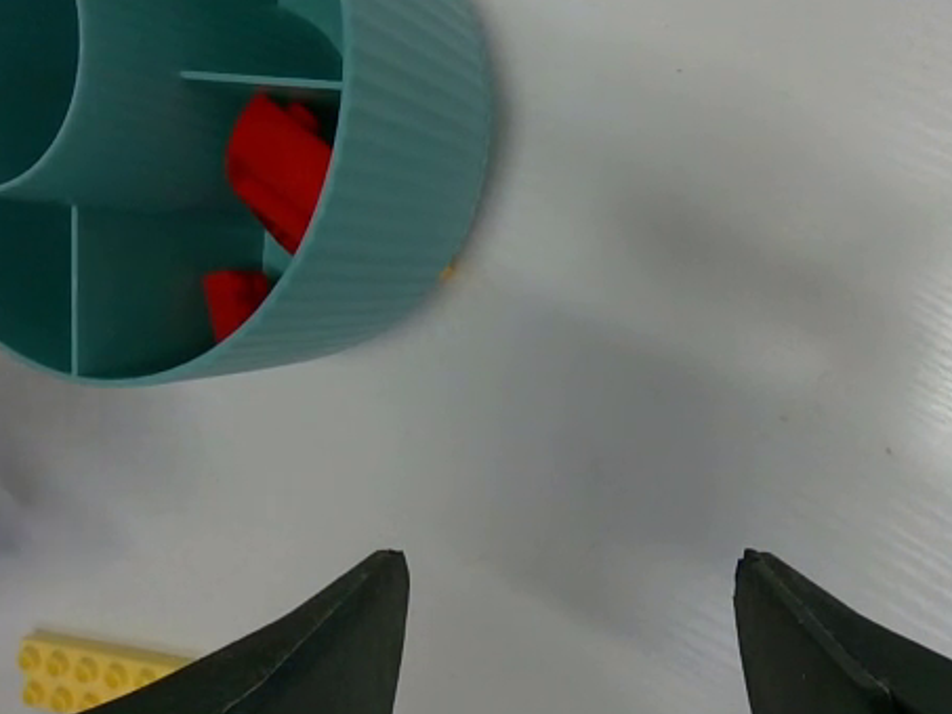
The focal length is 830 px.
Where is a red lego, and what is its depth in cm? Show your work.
Pixel: (278, 160)
Endpoints: (256, 217), (298, 105)
Size in pixels = √((298 − 256)² + (217 − 105)²) = 120 px
Physical size ≈ 2.8 cm
Distance from the camera = focal length × physical size / size in pixels = 830 × 2.8 / 120 = 19.4 cm
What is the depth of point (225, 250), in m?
0.242
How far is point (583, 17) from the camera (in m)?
0.243
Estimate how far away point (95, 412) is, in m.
0.328
